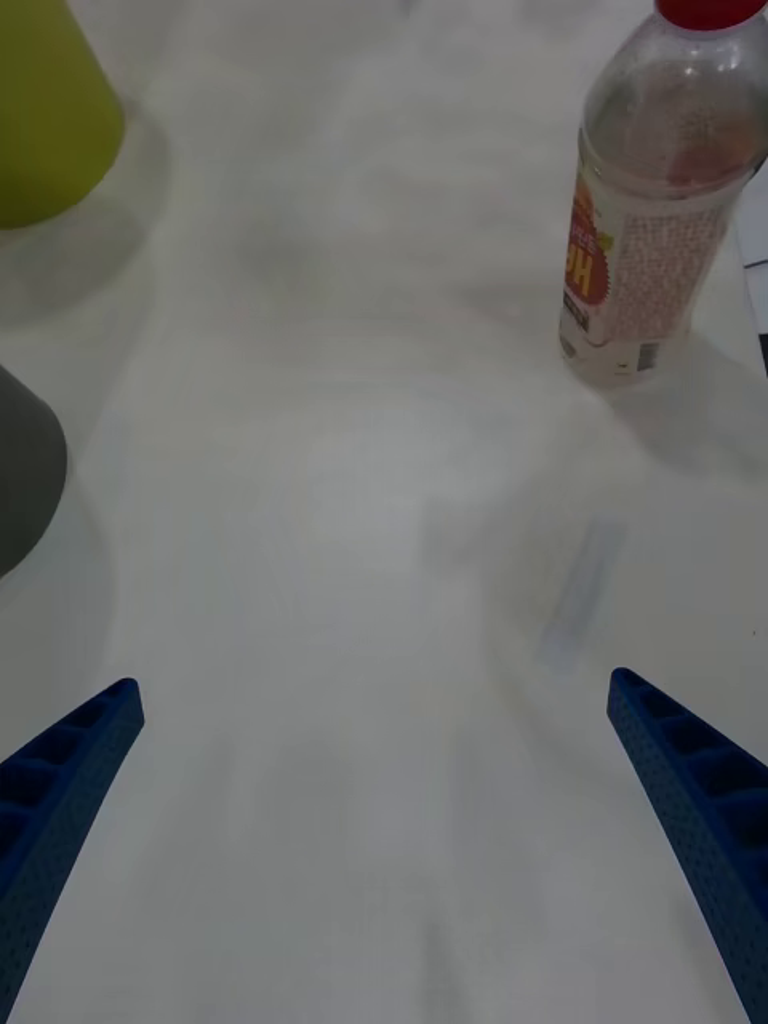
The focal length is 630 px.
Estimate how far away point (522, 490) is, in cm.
34.8
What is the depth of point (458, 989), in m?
0.288
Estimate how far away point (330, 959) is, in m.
0.302
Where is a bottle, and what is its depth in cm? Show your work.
Location: (650, 207)
Opposite edges: (575, 182), (739, 199)
Apparent size = sqrt((739 - 575)**2 + (199 - 182)**2) = 165 px
True size ~ 6.0 cm
Distance = focal length * true size / apparent size = 630 * 6.0 / 165 = 22.9 cm
